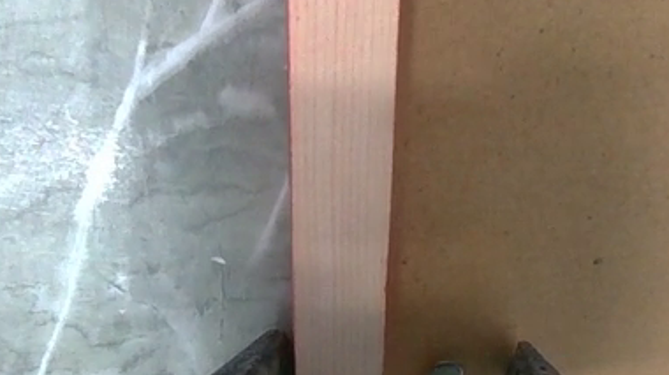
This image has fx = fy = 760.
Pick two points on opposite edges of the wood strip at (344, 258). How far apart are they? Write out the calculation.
True span ≈ 1.6 cm
Edges: (293, 258), (386, 258)
Apparent span = 386 − 293 = 93 px
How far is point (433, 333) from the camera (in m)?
0.149
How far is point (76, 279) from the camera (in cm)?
13.7
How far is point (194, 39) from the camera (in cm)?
12.1
